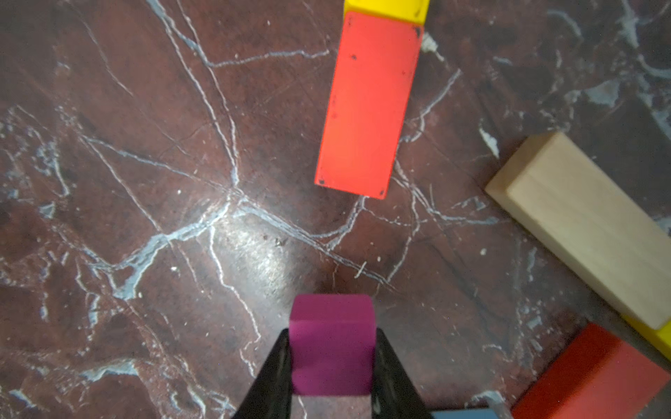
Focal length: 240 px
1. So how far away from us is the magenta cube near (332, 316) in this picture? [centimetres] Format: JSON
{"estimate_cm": 8.2}
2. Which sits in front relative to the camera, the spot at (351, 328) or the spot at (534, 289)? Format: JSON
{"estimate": "spot at (351, 328)"}
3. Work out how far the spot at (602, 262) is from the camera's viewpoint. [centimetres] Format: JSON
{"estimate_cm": 9.7}
